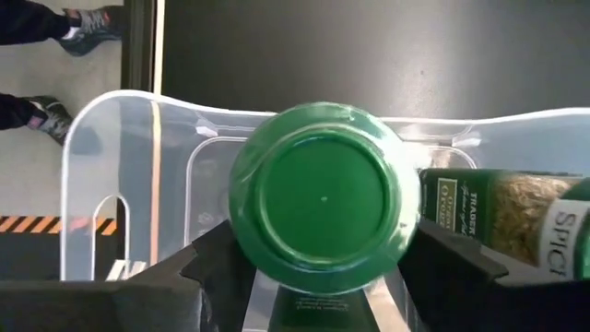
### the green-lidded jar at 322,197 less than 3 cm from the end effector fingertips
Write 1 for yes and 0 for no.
0

